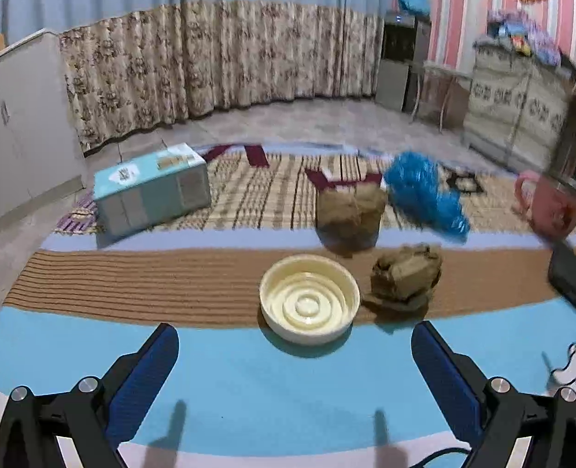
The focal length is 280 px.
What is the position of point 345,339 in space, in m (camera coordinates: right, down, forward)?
(0.035, 0.064, 0.164)

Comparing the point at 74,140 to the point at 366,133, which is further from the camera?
the point at 366,133

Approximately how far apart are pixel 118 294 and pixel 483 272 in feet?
0.98

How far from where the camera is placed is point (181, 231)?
24.0cm

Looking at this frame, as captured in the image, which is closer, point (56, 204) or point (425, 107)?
point (56, 204)

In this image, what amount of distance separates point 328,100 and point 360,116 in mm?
540

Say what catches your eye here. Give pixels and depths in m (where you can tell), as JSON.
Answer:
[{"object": "pink mug", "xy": [552, 209]}, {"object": "cream bowl", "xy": [309, 299], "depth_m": 0.183}, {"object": "crumpled blue plastic bag", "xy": [424, 196], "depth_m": 0.246}, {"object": "light blue box", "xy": [153, 190], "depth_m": 0.231}]

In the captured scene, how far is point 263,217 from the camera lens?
0.26 m

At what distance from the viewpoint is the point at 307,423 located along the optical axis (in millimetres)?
123

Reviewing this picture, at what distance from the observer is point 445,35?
1916 mm

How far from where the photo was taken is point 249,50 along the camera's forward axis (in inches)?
76.61

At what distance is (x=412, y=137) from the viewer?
1.88 metres

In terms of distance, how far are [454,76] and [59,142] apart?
2.92 m

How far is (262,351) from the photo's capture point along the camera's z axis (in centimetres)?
15.7

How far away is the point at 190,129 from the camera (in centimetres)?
188.9

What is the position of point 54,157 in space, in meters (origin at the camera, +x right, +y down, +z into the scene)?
(-1.291, -0.440, 1.142)

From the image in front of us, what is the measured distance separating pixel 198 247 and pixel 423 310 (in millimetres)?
179

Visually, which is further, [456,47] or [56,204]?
[456,47]
